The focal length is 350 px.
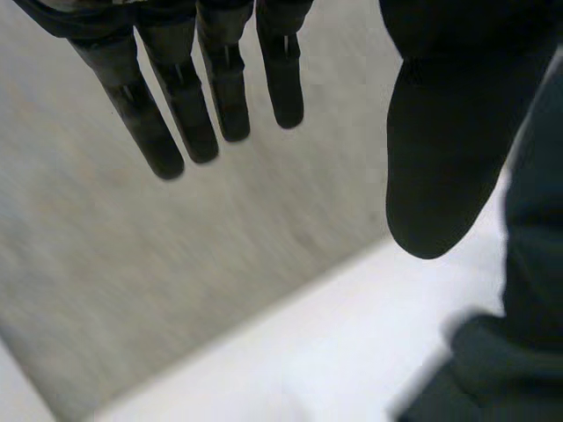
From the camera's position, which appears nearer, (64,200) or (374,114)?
(64,200)

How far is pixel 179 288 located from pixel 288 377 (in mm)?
293

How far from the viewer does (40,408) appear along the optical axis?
0.625 metres

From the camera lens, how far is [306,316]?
70.0cm

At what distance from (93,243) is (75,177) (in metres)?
0.129

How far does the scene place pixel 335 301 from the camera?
0.709 m

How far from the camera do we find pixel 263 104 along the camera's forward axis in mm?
739

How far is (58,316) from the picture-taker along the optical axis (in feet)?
2.137

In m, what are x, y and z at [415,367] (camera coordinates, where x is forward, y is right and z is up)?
(0.499, 0.194, -0.223)

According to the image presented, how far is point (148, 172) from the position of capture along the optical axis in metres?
0.681

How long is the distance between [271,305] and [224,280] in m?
0.122

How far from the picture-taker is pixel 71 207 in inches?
25.43

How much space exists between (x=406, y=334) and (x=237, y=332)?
357mm

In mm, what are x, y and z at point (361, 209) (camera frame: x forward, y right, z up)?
(825, 190, 10)

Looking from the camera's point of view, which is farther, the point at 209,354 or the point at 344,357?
the point at 209,354

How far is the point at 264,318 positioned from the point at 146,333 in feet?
0.800

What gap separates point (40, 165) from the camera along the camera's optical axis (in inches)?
24.66

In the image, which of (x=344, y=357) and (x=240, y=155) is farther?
(x=240, y=155)

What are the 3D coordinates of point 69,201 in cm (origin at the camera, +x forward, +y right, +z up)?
(64.4, -40.0, 2.3)

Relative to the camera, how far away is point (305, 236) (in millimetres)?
787

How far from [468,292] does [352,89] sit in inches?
19.60
